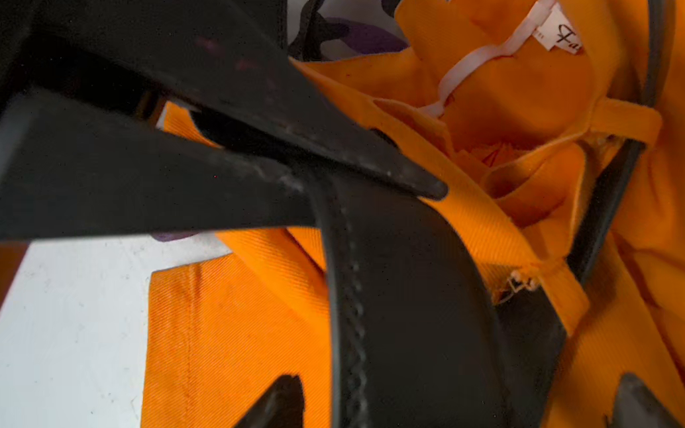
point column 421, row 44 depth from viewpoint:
211 mm.
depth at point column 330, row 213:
83 mm.
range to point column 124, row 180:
79 mm.
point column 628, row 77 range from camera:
137 mm.
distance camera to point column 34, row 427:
301 mm.
